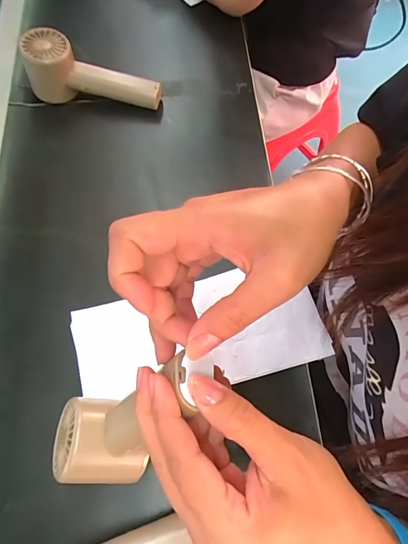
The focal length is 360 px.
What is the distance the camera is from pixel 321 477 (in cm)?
17.1

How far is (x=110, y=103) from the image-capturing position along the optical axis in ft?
1.443

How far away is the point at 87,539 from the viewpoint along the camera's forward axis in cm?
28.4

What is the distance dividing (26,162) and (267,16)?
1.240 ft

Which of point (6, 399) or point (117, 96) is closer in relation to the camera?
point (6, 399)

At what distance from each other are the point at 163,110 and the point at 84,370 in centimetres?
31.7

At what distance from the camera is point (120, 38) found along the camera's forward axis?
63.0cm

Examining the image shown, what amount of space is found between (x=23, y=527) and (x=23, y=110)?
1.402ft

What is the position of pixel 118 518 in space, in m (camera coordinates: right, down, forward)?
(-0.069, 0.199, 0.293)

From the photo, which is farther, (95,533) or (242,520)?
(95,533)

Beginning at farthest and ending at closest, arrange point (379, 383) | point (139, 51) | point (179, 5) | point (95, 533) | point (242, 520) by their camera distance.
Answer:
point (139, 51) → point (179, 5) → point (95, 533) → point (379, 383) → point (242, 520)

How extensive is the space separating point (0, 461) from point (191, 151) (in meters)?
0.376

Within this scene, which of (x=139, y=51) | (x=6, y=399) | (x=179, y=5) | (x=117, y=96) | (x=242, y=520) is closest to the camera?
(x=242, y=520)

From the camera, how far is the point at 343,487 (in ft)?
0.574

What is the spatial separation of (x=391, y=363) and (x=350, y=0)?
0.604 metres

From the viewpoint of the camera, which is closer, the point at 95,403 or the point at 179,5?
the point at 95,403

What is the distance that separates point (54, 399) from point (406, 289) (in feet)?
0.959

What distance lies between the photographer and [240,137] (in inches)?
17.31

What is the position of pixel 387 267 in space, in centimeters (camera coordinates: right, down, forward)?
(11.7, -0.3, 23.1)

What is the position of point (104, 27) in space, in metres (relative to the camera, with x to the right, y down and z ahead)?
(-0.171, -0.421, 0.624)

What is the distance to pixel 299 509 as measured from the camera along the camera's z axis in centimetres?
16.2

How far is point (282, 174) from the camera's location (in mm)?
1079

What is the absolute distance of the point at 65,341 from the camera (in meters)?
0.334
